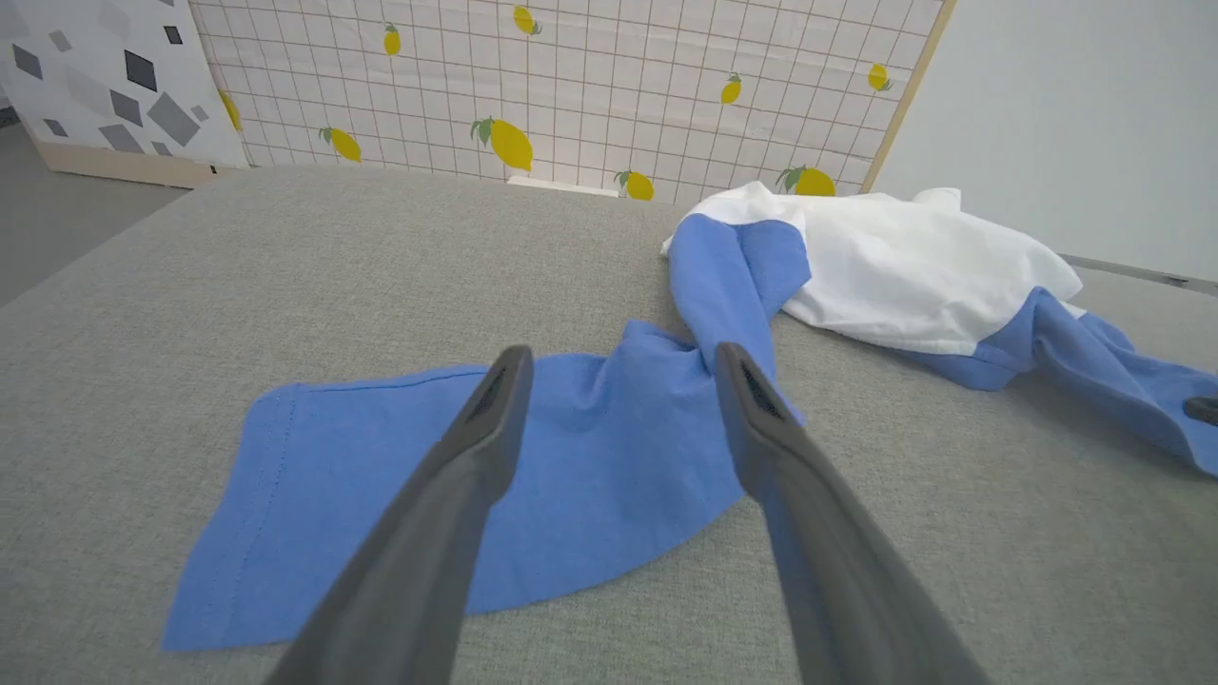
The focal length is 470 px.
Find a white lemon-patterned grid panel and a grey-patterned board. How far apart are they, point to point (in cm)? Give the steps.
White lemon-patterned grid panel: pixel (571, 87), depth ~ 81.8 cm
Grey-patterned board: pixel (96, 87), depth ~ 88.3 cm
Gap across the image ~ 98.2 cm
Depth gap = 88.3 - 81.8 = 6.5 cm
Total distance = sqrt(gap across the image**2 + depth gap**2) = sqrt(98.2**2 + 6.5**2) = 98.4 cm
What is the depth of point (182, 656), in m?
0.139
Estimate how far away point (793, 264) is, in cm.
28.2
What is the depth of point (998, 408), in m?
0.247
